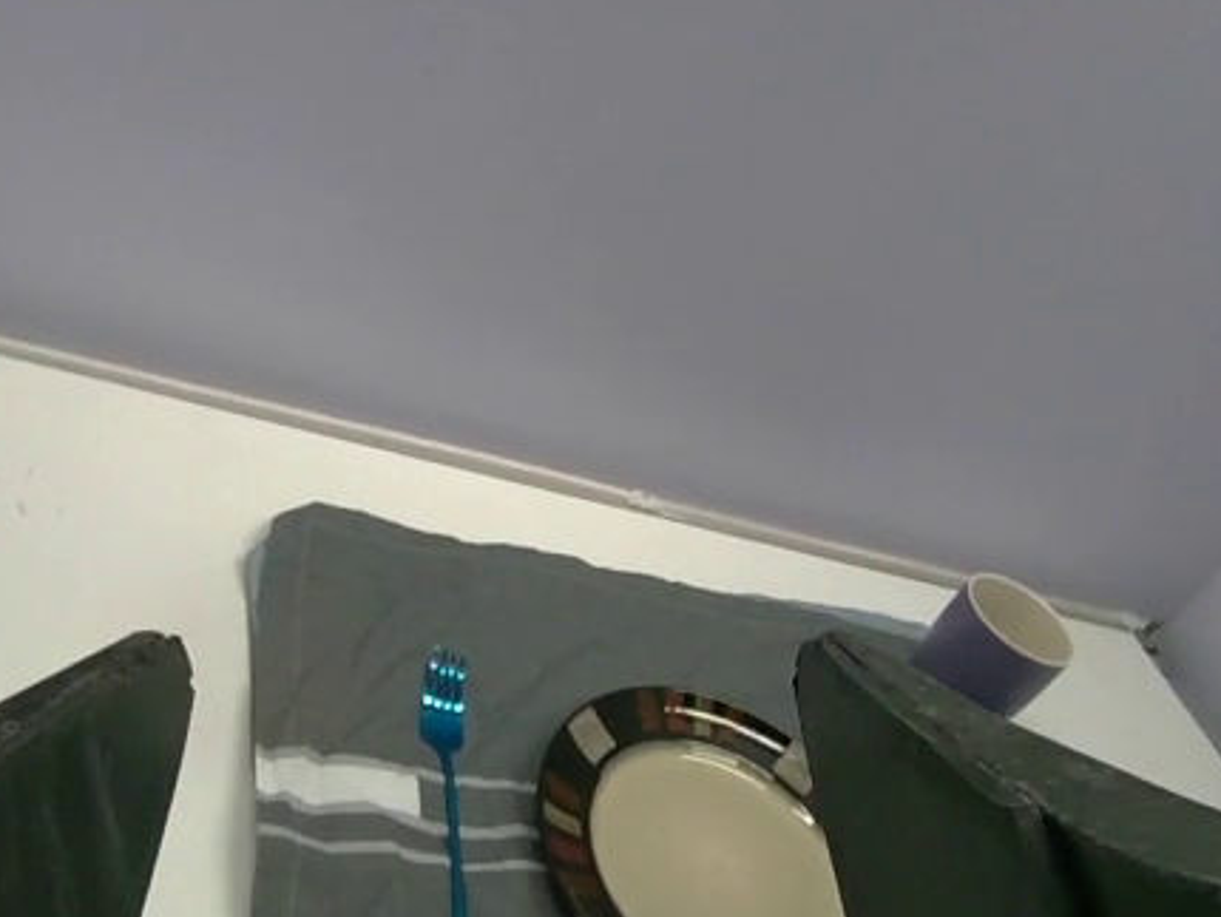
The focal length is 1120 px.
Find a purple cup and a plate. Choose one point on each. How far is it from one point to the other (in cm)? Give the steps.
Purple cup: at (998, 643), depth ≈ 71.5 cm
Plate: at (688, 861), depth ≈ 58.5 cm
Offset across the image ≈ 24.0 cm
Depth offset = 71.5 - 58.5 = 13.0 cm
Straight-line distance = √(offset across the image² + depth offset²) = √(24.0² + 13.0²) = 27.3 cm
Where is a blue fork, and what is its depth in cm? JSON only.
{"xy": [444, 685], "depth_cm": 60.9}
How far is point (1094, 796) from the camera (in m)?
0.087
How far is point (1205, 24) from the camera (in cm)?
68.5
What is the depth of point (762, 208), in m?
0.733
